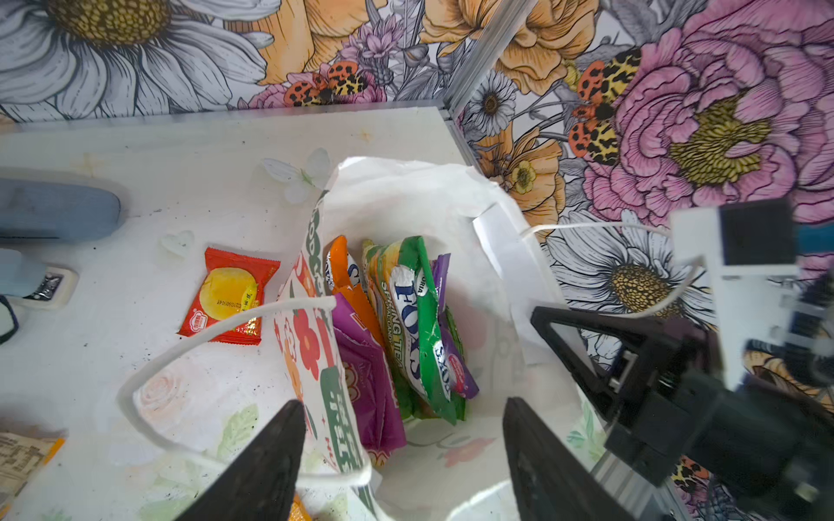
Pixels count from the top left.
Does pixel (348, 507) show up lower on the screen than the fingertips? Yes
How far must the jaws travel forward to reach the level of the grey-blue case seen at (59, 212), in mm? Approximately 229 mm
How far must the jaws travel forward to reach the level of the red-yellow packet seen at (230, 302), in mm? Approximately 224 mm
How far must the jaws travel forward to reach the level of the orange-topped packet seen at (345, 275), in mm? Approximately 155 mm
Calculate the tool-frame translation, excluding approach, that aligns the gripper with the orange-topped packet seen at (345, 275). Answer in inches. 1.9 in left and 1.6 in down
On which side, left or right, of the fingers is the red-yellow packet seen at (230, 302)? Left
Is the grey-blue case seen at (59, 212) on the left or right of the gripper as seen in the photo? Left
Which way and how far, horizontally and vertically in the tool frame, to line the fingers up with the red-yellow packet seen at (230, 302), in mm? 203 mm left and 118 mm down
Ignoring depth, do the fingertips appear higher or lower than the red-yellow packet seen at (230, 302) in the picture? Lower
